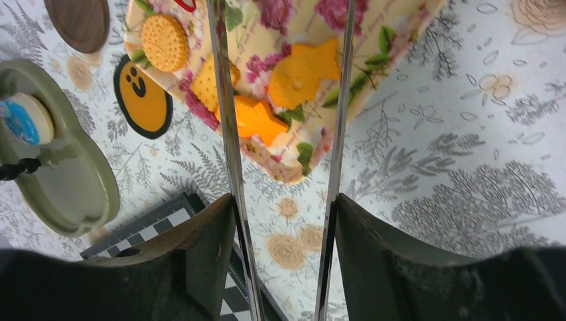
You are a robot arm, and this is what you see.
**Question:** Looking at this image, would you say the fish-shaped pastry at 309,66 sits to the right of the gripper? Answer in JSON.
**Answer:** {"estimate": true}

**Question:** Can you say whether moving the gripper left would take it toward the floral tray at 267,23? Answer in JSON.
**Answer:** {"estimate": true}

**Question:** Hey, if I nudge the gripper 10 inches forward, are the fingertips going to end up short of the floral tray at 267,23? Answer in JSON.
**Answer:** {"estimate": false}

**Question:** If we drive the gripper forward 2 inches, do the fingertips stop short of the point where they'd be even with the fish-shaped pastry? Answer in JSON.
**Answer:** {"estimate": true}

